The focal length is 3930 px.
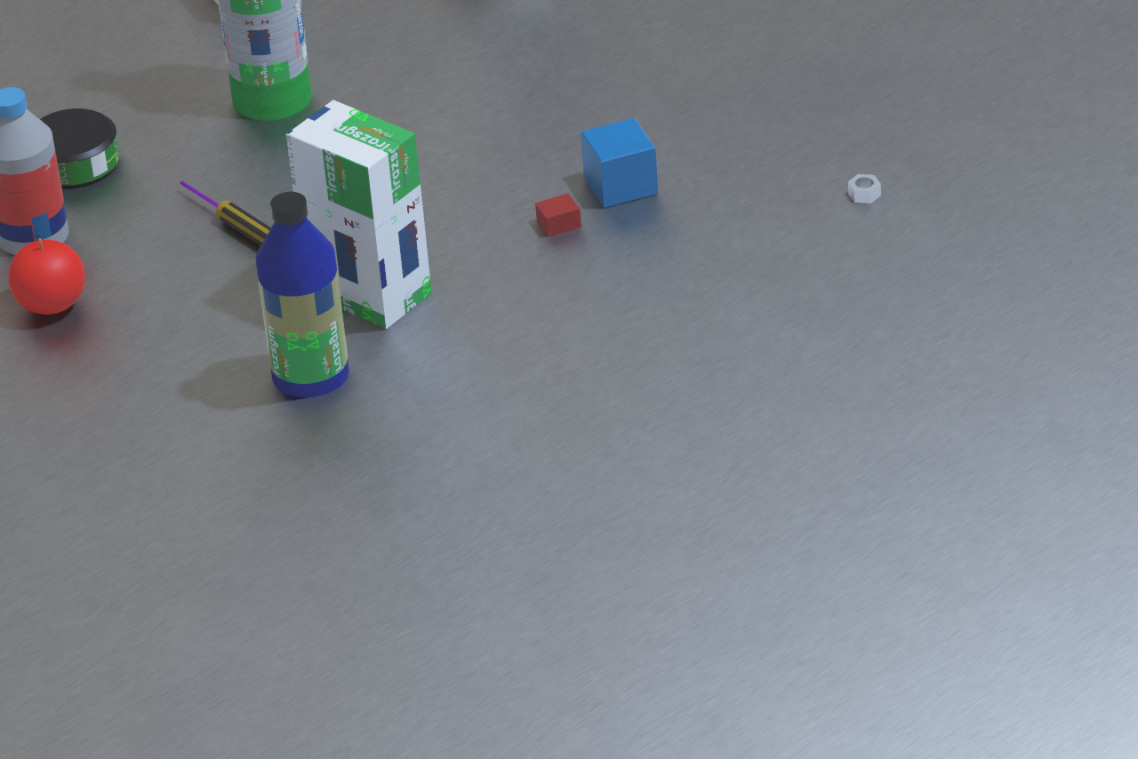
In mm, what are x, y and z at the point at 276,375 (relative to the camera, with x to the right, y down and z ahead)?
(-250, -3, 3362)

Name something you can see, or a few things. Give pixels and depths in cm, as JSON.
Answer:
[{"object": "can", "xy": [83, 145], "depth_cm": 361.8}, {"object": "block", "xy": [558, 214], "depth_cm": 351.3}]

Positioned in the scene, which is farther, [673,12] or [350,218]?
[673,12]

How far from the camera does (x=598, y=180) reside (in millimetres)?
3542

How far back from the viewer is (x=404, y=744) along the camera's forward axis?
301.6 cm

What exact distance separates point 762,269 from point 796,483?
0.30 meters

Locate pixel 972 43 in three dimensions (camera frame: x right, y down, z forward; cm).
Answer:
(38.3, -31.9, 372.4)

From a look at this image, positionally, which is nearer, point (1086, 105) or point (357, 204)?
point (357, 204)

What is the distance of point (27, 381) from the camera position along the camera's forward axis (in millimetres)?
3402

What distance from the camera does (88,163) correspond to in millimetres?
3613

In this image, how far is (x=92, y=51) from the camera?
3804 mm

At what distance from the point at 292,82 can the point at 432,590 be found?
70.5 centimetres

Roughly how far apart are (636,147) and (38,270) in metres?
0.55

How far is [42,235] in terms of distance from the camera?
3.54 meters

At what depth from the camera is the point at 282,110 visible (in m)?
3.69

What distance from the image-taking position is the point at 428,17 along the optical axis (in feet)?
12.52

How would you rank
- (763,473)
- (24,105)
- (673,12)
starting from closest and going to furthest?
(763,473), (24,105), (673,12)

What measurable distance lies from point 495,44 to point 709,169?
0.30 m
